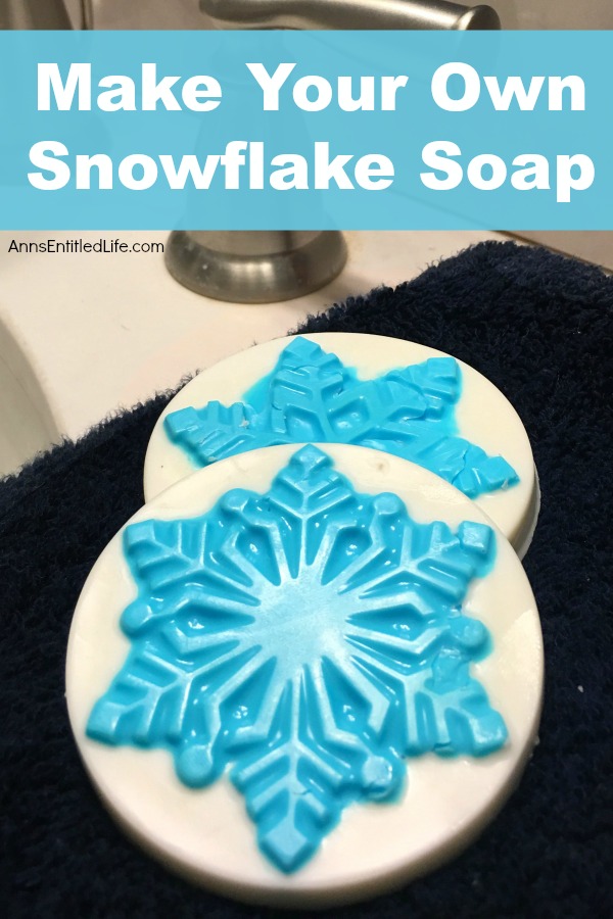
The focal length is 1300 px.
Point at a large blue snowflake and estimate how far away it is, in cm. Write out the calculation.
Location: (301, 650)
Endpoints: (93, 709), (479, 623)
Size in pixels = √((479 − 93)² + (709 − 623)²) = 395 px
Physical size ≈ 6.0 cm
Distance = focal length × physical size / size in pixels = 1300 × 6.0 / 395 = 19.7 cm
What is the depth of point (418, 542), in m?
0.21
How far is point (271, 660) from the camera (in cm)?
19.5
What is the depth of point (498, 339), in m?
0.27
